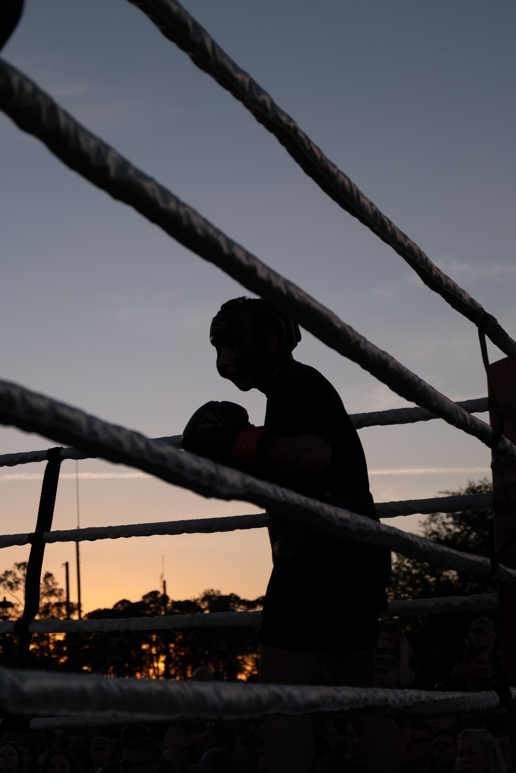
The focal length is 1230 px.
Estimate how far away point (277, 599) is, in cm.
425.4
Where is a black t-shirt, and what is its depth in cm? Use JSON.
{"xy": [326, 423], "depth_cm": 421.8}
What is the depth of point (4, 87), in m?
2.595
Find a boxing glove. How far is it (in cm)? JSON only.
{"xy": [222, 433], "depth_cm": 421.2}
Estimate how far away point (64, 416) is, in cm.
272.4
